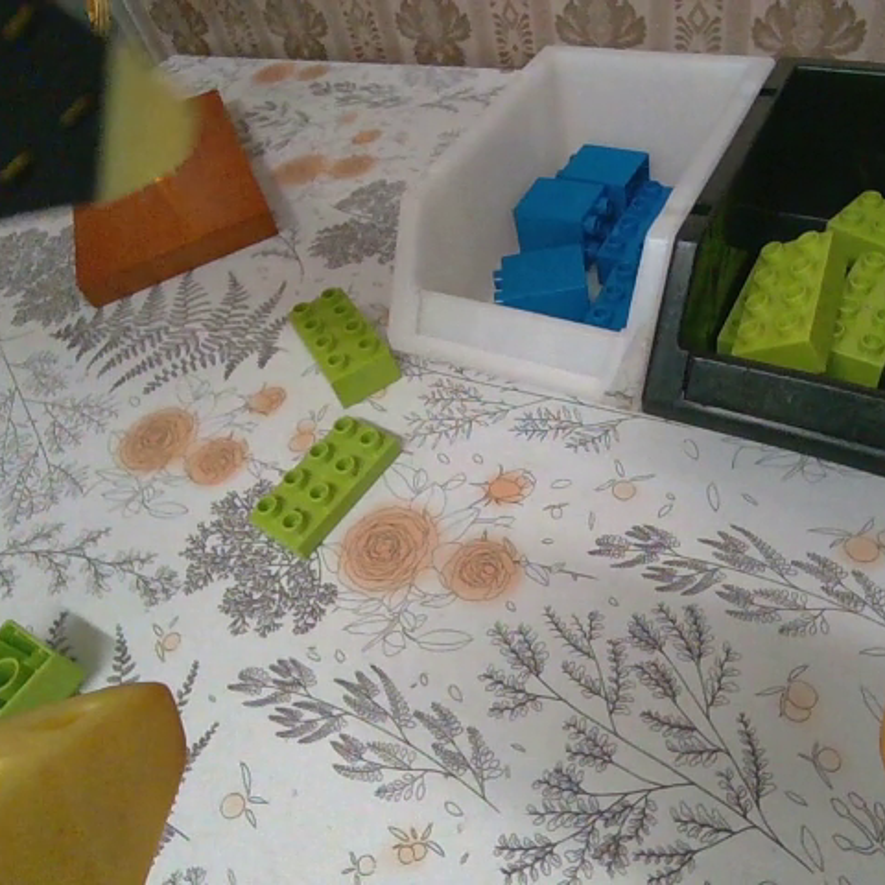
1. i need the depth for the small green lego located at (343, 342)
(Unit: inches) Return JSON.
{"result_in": 14}
